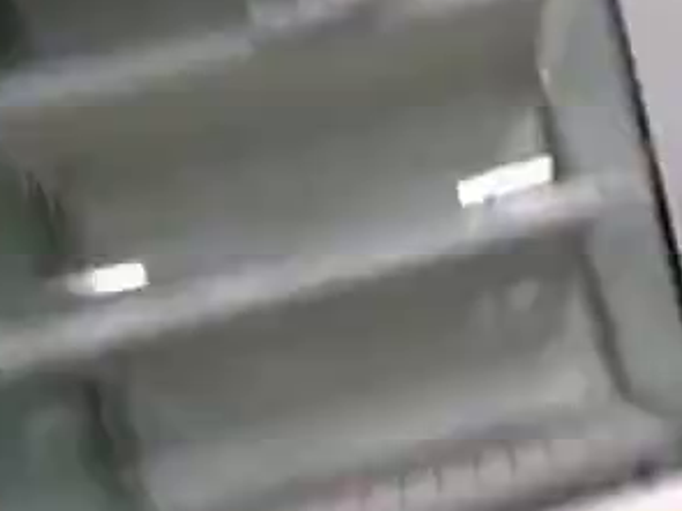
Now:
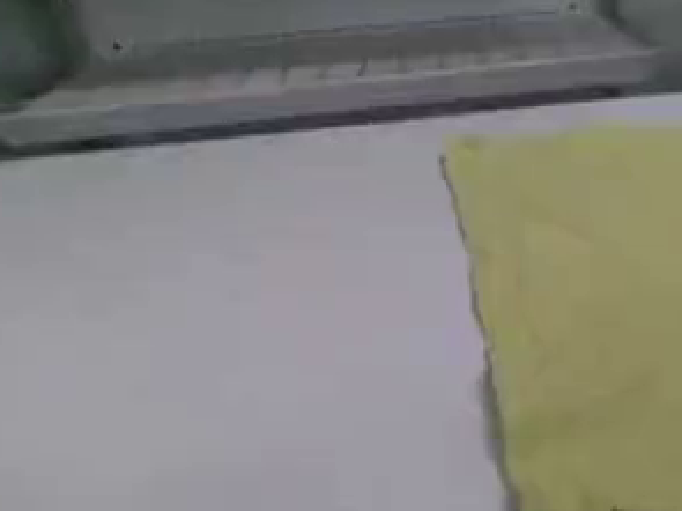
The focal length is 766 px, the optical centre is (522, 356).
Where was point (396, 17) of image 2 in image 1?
[429, 432]
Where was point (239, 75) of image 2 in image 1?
out of view
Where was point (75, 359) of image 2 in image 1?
out of view
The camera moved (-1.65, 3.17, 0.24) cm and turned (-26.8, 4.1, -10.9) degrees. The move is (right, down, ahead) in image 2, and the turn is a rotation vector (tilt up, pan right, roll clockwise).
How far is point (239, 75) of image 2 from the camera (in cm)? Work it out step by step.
Same point in image 1: out of view, so can't triangulate
Depth by eye ≈ 110.0 cm
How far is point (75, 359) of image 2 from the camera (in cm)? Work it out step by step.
Same point in image 1: out of view, so can't triangulate
Depth by eye ≈ 33.3 cm
